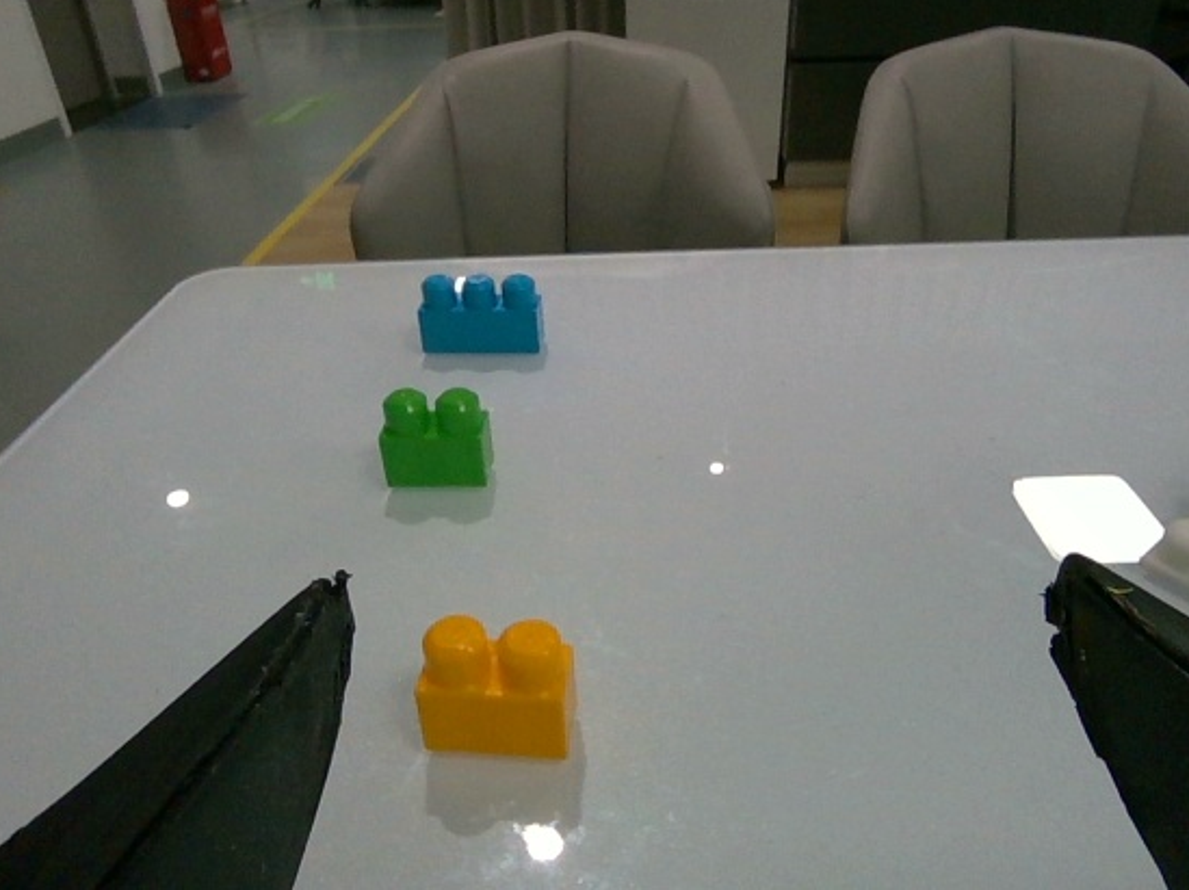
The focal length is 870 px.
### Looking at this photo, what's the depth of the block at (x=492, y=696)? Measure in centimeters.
36 centimeters

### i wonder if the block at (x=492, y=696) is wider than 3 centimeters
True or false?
True

